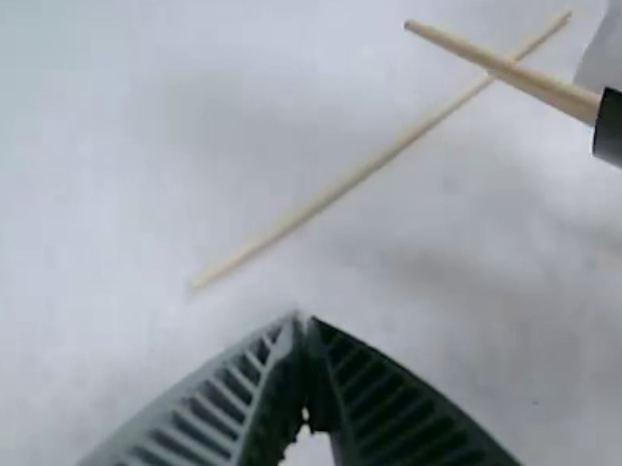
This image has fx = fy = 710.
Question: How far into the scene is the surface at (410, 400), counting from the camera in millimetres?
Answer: 107 mm.

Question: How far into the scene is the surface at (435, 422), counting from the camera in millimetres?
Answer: 102 mm.

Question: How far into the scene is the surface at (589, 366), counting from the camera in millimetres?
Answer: 212 mm.

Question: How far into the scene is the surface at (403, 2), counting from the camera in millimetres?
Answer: 321 mm.

